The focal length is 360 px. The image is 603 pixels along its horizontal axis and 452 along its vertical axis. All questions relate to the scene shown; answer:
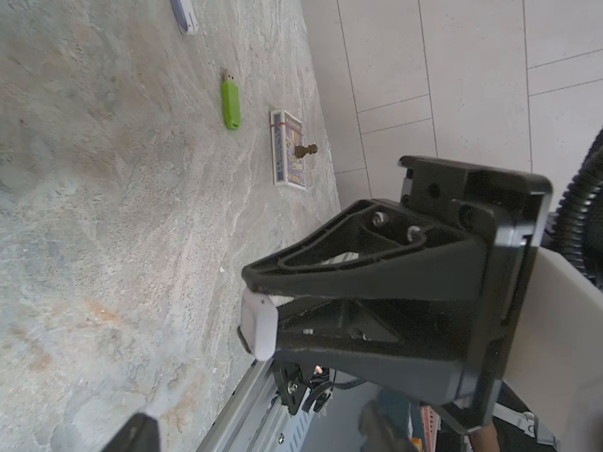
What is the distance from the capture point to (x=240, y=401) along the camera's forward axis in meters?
0.331

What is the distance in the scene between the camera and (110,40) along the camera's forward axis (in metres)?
0.226

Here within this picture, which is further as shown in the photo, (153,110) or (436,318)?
(153,110)

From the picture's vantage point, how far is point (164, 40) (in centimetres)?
27.5

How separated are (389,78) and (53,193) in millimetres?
585

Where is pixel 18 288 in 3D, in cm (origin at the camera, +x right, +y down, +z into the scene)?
(-14.1, 2.9, 16.6)

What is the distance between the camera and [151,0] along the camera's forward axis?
0.867ft

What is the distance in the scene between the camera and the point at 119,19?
234 millimetres

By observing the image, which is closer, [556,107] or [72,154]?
[72,154]

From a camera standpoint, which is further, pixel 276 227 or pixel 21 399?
pixel 276 227

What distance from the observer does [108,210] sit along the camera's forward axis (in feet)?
0.713

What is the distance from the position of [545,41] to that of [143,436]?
69.6 cm

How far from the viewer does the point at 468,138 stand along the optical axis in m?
0.654

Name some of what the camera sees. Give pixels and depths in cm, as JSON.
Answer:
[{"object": "small box", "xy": [286, 147], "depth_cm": 43.9}]

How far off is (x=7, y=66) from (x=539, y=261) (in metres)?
0.252

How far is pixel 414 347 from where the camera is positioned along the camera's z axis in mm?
143

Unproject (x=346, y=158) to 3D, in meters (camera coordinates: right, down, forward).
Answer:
(0.084, -0.123, 0.723)
